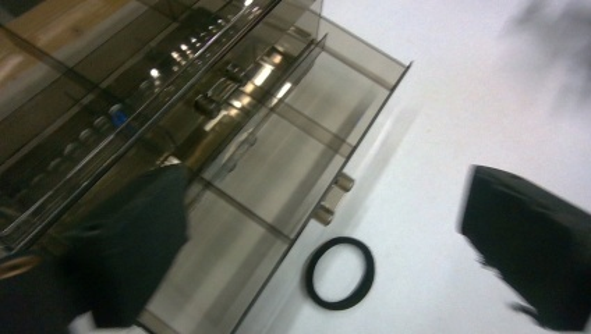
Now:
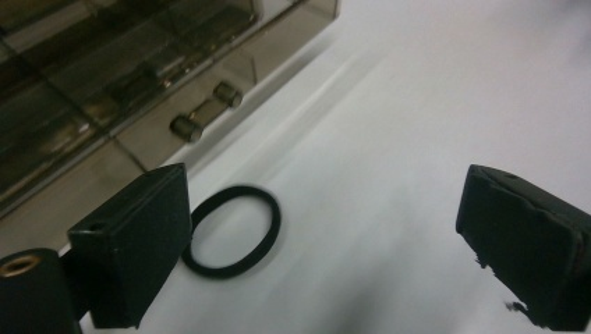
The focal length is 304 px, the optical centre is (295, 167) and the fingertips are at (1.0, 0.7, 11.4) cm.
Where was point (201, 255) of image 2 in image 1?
[321, 291]
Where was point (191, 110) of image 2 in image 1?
[319, 199]
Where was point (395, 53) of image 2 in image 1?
[427, 107]
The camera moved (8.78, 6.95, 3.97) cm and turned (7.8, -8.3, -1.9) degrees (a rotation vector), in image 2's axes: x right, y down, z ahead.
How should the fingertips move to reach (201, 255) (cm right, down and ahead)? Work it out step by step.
Same point in image 1: (321, 291)
Lens distortion: small
Without the rotation = (321, 291) rotated by (-7.8, 8.3, 1.9) degrees = (364, 348)
Parallax in x = 364 - 201 = 163 px
Pixels from centre = 364 - 295 = 69 px
Depth = (focal length · move right - pixels from centre · move ahead) / parallax = (304 · 8.78 - 69 · 3.97) / 163 = (2669.12 - 273.93) / 163 = 2395.19 / 163 = 14.7 cm
Right of the camera = (x - centre x) · depth / focal length = (201 - 295) · 14.7 / 304 = -4.5 cm
Down from the camera = (y - centre y) · depth / focal length = (255 - 167) · 14.7 / 304 = 4.3 cm
Offset = (right, down, depth) - fingertips = (-4.5, 4.3, 14.7) - (1.0, 0.7, 11.4) = (-5.5, 3.6, 3.3) cm
Between the fingers? no
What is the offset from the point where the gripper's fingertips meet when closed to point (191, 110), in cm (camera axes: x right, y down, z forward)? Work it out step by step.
Same point in image 1: (319, 199)
Lens distortion: small
Without the rotation = (319, 199) rotated by (-7.8, 8.3, 1.9) degrees = (364, 245)
Parallax in x = 364 - 191 = 173 px
Pixels from centre = 364 - 295 = 69 px
Depth = (focal length · move right - pixels from centre · move ahead) / parallax = (304 · 8.78 - 69 · 3.97) / 173 = (2669.12 - 273.93) / 173 = 2395.19 / 173 = 13.8 cm
Right of the camera = (x - centre x) · depth / focal length = (191 - 295) · 13.8 / 304 = -4.7 cm
Down from the camera = (y - centre y) · depth / focal length = (110 - 167) · 13.8 / 304 = -2.6 cm
Offset = (right, down, depth) - fingertips = (-4.7, -2.6, 13.8) - (1.0, 0.7, 11.4) = (-5.7, -3.3, 2.4) cm
Between the fingers? no
